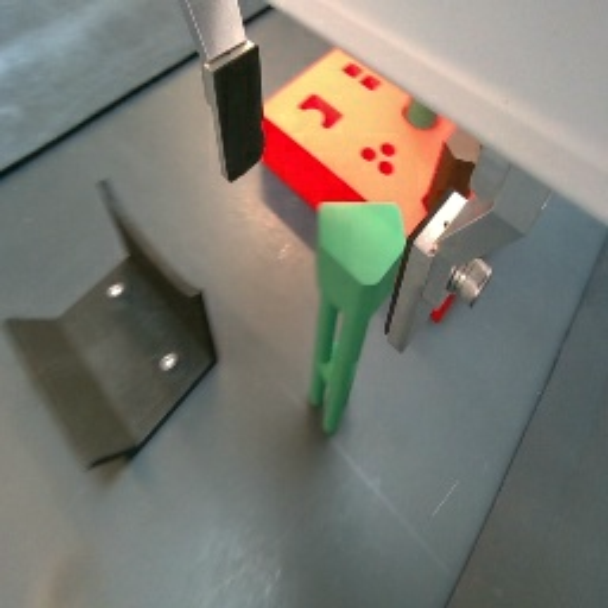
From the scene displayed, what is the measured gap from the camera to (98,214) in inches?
14.54

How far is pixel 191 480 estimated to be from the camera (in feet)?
0.869

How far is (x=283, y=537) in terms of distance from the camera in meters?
0.251

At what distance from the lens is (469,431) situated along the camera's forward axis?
0.286 meters

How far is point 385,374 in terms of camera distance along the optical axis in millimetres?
305

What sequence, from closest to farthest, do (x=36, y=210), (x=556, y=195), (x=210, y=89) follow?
(x=210, y=89), (x=36, y=210), (x=556, y=195)

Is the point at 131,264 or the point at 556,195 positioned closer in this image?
the point at 131,264

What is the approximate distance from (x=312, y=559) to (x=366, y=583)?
3.7 centimetres

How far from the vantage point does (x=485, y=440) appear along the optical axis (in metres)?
0.284

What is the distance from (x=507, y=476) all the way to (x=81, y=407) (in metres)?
0.307

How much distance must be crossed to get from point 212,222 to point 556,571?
0.333 meters

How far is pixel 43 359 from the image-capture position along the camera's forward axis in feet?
0.886

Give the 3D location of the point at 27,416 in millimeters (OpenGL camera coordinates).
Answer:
(-206, -65, -280)

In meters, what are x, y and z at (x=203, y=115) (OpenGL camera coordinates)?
(-0.112, 0.169, -0.441)

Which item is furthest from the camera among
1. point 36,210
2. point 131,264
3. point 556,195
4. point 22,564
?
point 556,195

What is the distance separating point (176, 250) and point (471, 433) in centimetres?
28.3

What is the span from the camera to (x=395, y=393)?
29.8 cm

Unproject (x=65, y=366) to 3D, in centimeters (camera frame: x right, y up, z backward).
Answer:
(-17.5, -3.6, -27.8)

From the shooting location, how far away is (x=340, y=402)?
250 millimetres

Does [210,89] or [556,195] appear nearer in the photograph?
[210,89]

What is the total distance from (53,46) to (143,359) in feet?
1.015

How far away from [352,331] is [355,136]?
214 millimetres
